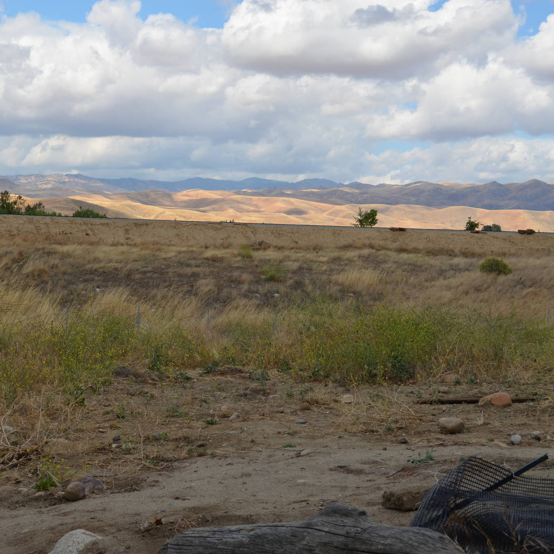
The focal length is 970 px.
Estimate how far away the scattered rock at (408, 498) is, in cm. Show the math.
Endpoints: (381, 496), (427, 492)
Real span ≈ 26.3 cm
Apparent span = √((427 − 381)² + (496 − 492)²) = 46 px
Distance from the camera = focal length × real span ÷ apparent span = 970 × 26.3 ÷ 46 = 554.6 cm
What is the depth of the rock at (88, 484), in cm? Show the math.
Endpoints: (72, 481), (105, 488)
Real span ≈ 20.1 cm
Apparent span = √((105 − 72)² + (488 − 481)²) = 34 px
Distance from the camera = focal length × real span ÷ apparent span = 970 × 20.1 ÷ 34 = 573.4 cm
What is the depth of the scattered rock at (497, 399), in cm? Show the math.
Endpoints: (478, 401), (512, 401)
Real span ≈ 30.8 cm
Apparent span = 512 − 478 = 34 px
Distance from the camera = focal length × real span ÷ apparent span = 970 × 30.8 ÷ 34 = 878.7 cm
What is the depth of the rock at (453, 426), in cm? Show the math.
Endpoints: (437, 425), (464, 425)
Real span ≈ 21.3 cm
Apparent span = 464 − 437 = 27 px
Distance from the camera = focal length × real span ÷ apparent span = 970 × 21.3 ÷ 27 = 765.2 cm
